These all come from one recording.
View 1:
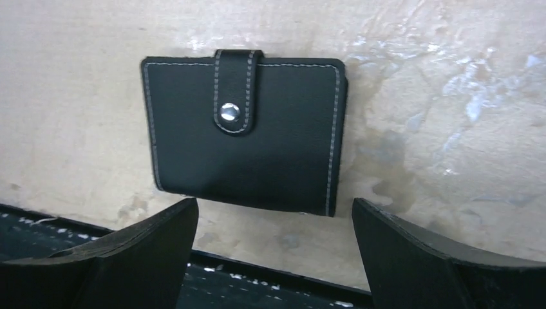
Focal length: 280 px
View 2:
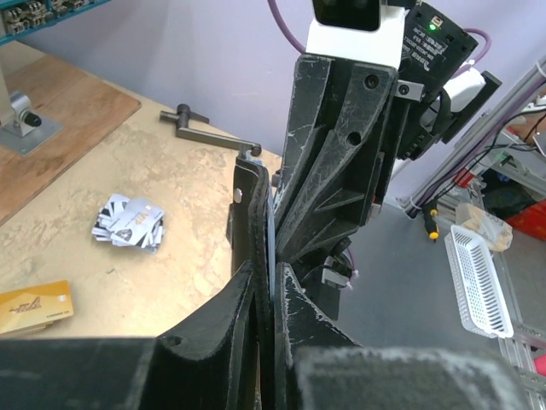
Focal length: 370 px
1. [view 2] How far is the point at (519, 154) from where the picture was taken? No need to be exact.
~77 centimeters
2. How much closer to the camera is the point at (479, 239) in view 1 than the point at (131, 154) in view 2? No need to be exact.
59 centimeters
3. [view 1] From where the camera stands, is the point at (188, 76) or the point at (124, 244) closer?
The point at (124, 244)
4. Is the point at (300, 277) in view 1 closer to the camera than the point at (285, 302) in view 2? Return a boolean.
False
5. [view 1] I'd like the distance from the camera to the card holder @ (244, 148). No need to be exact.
~14 centimeters
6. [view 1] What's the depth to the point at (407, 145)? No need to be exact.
~14 centimeters
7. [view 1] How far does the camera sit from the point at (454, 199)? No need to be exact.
~14 centimeters
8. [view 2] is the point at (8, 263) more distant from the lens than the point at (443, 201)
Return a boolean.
False
